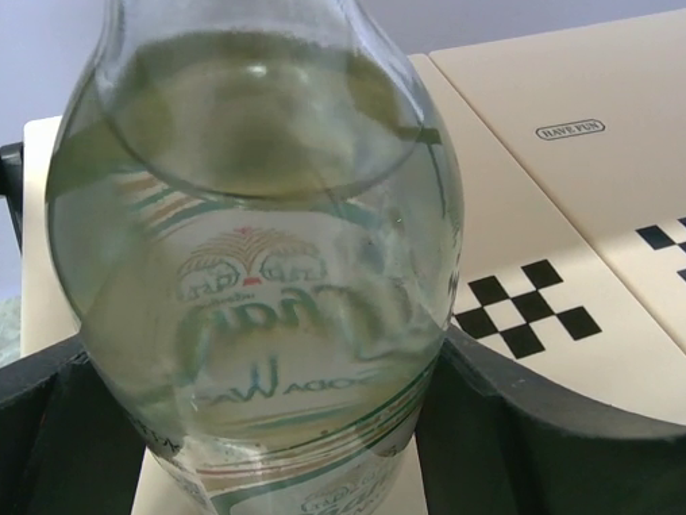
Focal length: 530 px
* **the spot at (x=575, y=318) → the spot at (x=476, y=208) length (inches):** 2.5
* **depth reading for the spot at (x=575, y=318) (inches):** 8.1
* **the spot at (x=83, y=379) observed depth (inches):** 3.6
* **direct distance the spot at (x=540, y=180)–the spot at (x=521, y=75) (inches):** 3.6
* **the spot at (x=463, y=423) z-depth (inches):** 3.8
* **direct distance the spot at (x=23, y=92)–the spot at (x=463, y=423) (inches):** 15.3
* **greater camera distance (the spot at (x=476, y=208), the spot at (x=23, y=92)):** spot at (x=23, y=92)
* **shallower of the spot at (x=540, y=180) and the spot at (x=521, y=75):** spot at (x=540, y=180)
